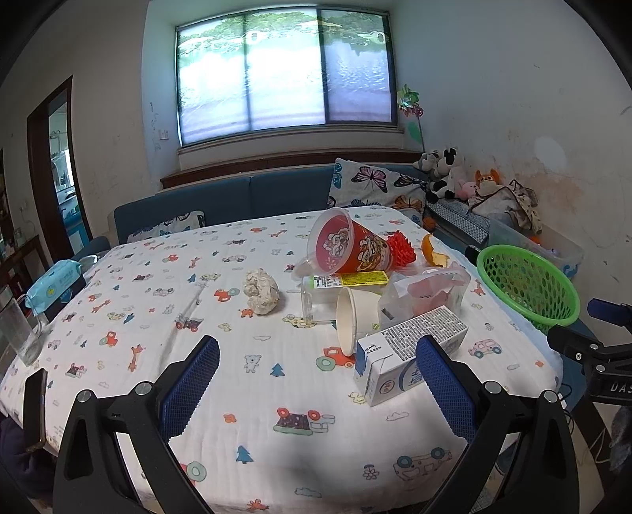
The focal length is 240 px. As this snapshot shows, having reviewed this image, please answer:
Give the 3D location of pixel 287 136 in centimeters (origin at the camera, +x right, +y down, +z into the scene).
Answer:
(-23.4, -112.3, 184.1)

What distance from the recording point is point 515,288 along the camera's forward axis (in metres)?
0.463

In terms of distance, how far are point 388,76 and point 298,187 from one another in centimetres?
159.0

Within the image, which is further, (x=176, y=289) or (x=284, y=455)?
(x=176, y=289)

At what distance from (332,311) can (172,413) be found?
267 millimetres

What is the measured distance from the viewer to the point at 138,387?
0.062m

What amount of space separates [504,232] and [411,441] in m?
0.927

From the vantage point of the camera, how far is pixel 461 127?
3.761 feet

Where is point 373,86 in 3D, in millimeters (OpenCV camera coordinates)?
(535, -1689, 1748)

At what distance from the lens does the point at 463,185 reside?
116.4 centimetres

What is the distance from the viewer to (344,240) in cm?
32.7

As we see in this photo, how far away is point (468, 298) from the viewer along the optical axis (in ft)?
1.067

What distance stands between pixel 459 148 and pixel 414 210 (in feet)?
1.856

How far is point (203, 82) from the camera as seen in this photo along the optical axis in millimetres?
1533

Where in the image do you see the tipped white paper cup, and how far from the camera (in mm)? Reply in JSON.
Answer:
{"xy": [354, 320], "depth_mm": 232}

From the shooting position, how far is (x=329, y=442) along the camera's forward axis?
0.176 meters

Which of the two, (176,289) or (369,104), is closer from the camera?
(176,289)

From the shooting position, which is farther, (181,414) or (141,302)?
(141,302)
